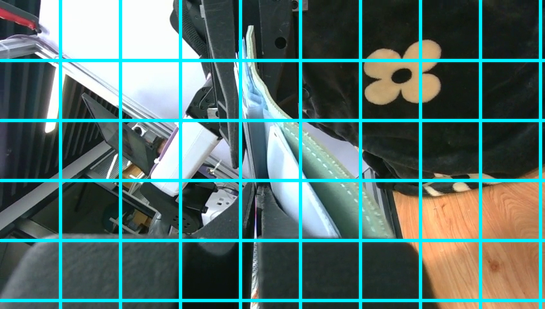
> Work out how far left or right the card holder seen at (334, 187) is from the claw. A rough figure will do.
The left/right gap between the gripper fingers and the card holder seen at (334, 187) measures 3 centimetres right.
